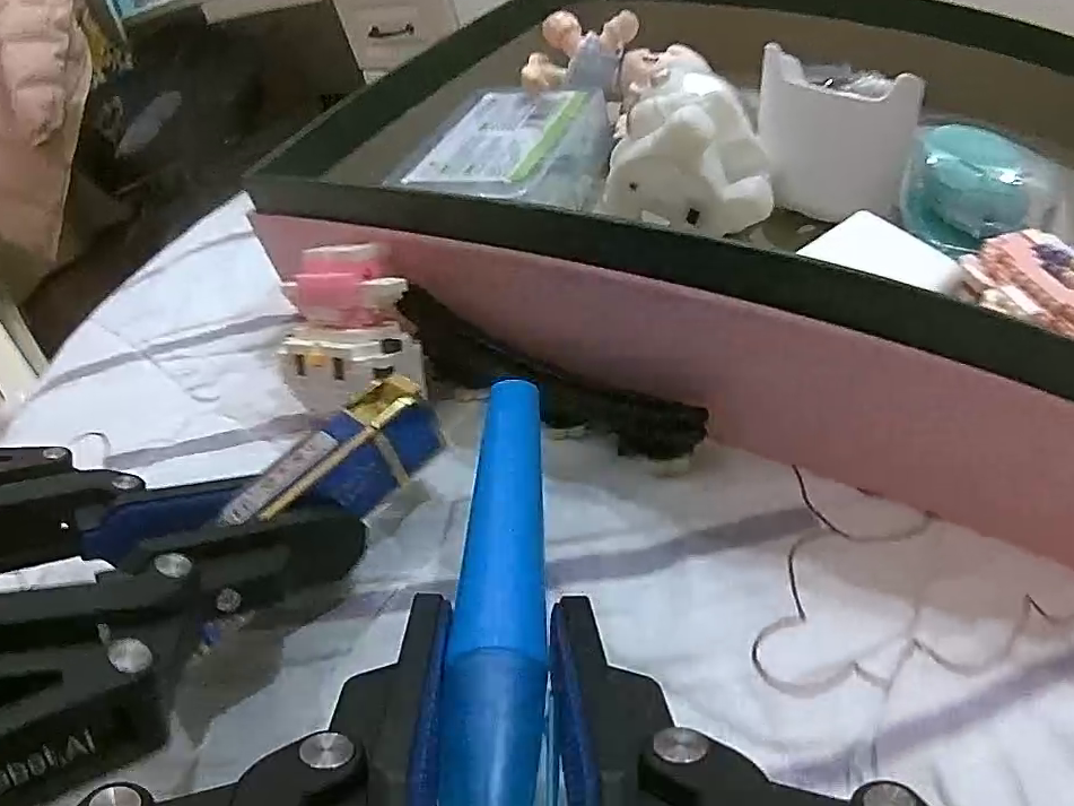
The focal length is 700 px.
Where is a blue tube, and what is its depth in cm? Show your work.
Location: (503, 561)
Endpoints: (448, 627), (548, 627)
Size in the image = 548 - 448 = 100 px
Real size ≈ 1.5 cm
Distance from the camera = focal length * real size / size in the image = 700 * 1.5 / 100 = 10.5 cm
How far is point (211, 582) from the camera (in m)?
0.12
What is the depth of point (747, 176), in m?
0.19
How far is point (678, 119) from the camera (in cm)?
17.8
